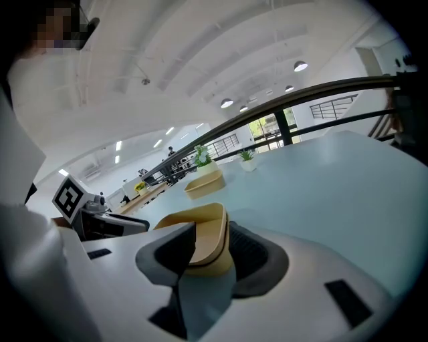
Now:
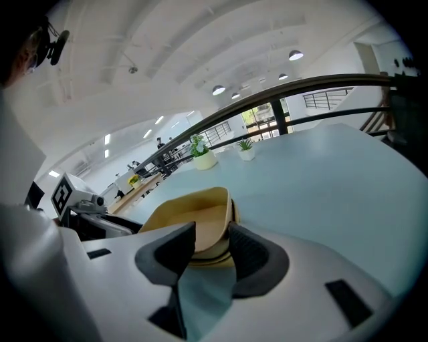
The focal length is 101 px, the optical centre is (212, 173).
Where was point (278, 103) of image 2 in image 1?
[282, 113]
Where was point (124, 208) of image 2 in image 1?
[128, 213]
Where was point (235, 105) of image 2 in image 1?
[241, 116]
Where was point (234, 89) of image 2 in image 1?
[242, 102]
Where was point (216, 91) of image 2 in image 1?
[224, 104]
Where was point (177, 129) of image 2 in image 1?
[186, 140]
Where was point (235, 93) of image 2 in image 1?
[243, 106]
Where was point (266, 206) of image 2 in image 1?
[264, 218]
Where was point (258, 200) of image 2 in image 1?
[257, 211]
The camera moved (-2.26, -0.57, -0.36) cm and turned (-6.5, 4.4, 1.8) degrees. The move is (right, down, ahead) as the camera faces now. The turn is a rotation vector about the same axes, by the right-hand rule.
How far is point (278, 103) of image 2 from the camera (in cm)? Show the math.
Match in image 1: (282, 113)
Lens distortion: too large to triangulate
Depth: about 46.7 cm
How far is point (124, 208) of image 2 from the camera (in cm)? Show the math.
Match in image 1: (128, 213)
Lens distortion: too large to triangulate
Depth: about 81.8 cm
